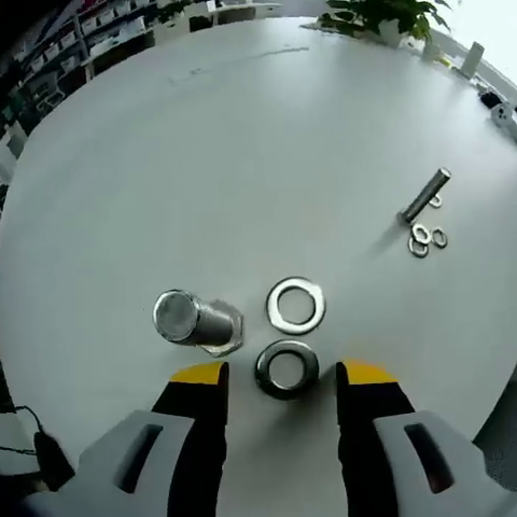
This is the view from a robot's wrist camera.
Question: Not the length, the width: how wide is the larger silver washer at x=294, y=282?
Answer: 4 cm

